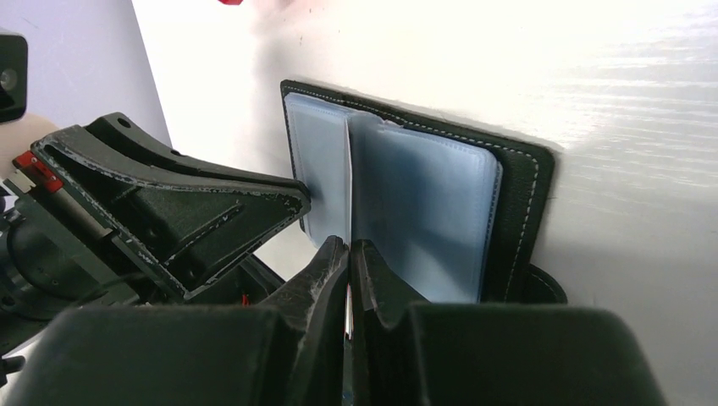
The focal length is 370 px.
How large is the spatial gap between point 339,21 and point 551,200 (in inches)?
4.78

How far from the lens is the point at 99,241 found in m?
0.178

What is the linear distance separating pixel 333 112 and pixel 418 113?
4.9cm

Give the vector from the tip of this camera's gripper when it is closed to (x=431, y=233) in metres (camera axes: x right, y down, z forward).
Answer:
(0.034, -0.005, 0.003)

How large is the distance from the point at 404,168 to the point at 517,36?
65mm

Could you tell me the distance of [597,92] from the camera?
9.4cm

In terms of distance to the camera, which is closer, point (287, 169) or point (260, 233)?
point (260, 233)

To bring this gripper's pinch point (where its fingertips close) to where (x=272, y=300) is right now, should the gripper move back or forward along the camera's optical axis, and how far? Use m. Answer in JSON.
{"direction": "back", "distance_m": 0.066}

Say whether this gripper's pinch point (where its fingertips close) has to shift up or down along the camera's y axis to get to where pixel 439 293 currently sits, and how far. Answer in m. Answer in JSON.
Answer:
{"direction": "down", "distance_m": 0.022}

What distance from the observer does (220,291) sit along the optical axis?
0.402m

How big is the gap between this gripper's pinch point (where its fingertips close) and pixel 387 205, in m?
0.031

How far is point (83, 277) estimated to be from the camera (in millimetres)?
188

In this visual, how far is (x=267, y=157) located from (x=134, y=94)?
17.09 inches

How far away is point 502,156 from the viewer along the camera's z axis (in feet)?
0.389

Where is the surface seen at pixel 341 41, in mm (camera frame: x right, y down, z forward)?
(-7, -75, 171)

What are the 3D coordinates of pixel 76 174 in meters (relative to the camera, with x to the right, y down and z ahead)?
(-0.128, -0.012, 0.166)

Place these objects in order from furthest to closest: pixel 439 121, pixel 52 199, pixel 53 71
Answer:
pixel 53 71
pixel 52 199
pixel 439 121

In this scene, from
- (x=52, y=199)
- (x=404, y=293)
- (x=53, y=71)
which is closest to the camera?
(x=404, y=293)

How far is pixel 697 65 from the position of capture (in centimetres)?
7.8

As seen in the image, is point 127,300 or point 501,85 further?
point 127,300

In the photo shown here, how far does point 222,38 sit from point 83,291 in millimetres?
204

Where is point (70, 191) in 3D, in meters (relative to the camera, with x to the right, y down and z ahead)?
(-0.133, -0.005, 0.168)

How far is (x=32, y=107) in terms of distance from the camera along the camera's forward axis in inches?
20.05

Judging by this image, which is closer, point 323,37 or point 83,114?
point 323,37

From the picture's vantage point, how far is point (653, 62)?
83 millimetres

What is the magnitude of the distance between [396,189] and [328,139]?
0.162 feet

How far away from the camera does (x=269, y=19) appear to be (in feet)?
0.716
